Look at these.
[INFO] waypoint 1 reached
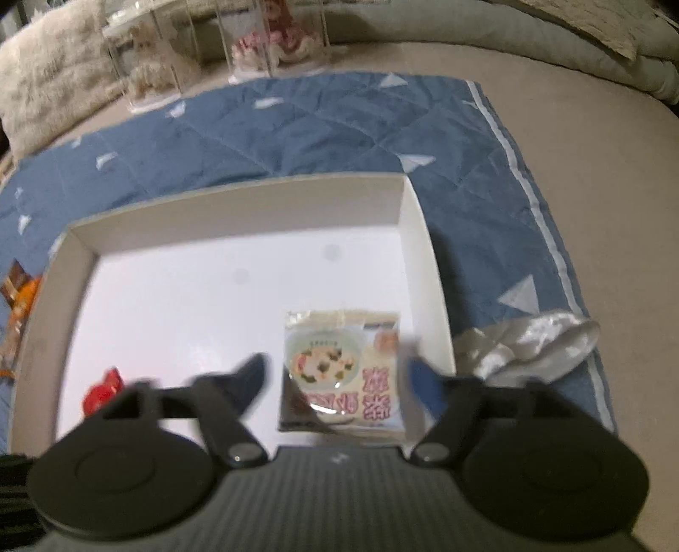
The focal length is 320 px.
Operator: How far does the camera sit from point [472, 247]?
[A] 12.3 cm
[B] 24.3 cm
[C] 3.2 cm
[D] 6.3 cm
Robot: [B]
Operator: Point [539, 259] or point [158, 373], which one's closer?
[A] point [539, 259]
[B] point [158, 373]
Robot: [B]
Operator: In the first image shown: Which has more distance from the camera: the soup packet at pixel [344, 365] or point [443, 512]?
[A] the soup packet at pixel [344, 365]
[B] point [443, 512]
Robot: [A]
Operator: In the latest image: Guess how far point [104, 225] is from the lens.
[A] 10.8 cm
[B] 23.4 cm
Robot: [B]
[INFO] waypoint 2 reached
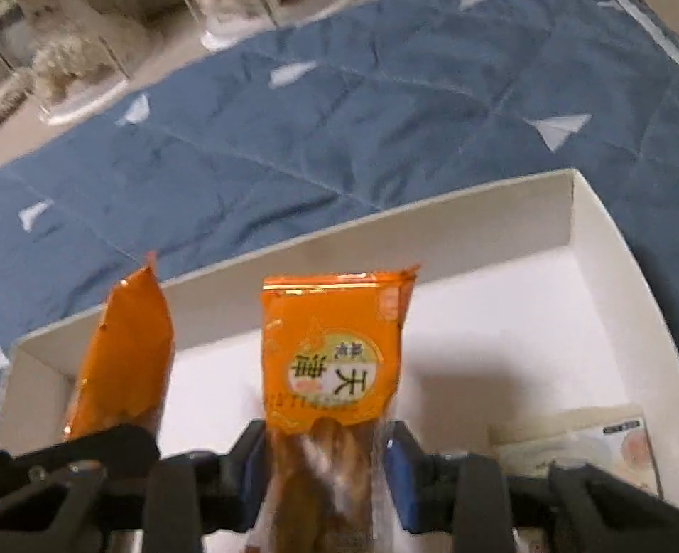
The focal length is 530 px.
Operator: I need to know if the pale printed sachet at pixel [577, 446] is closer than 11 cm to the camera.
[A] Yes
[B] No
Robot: [B]
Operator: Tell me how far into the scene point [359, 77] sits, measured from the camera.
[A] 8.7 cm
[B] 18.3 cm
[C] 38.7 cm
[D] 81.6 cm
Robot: [C]
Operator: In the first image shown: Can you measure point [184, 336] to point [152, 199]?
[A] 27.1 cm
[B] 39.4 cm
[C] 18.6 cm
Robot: [C]
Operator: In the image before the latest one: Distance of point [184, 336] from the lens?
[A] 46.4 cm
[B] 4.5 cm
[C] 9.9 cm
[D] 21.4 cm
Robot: [D]
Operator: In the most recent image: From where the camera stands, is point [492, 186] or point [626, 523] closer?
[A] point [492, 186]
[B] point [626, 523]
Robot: [B]
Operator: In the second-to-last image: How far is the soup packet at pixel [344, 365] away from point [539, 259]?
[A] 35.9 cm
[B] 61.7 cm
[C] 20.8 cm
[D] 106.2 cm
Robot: [C]
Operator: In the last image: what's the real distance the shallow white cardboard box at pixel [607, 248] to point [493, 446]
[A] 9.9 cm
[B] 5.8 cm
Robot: [A]
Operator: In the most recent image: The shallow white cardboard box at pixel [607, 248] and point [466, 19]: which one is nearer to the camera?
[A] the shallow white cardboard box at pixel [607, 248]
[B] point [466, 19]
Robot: [A]
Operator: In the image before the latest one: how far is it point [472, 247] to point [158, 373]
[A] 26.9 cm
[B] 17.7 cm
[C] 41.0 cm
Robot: [A]
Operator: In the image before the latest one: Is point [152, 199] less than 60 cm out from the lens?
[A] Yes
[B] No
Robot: [A]
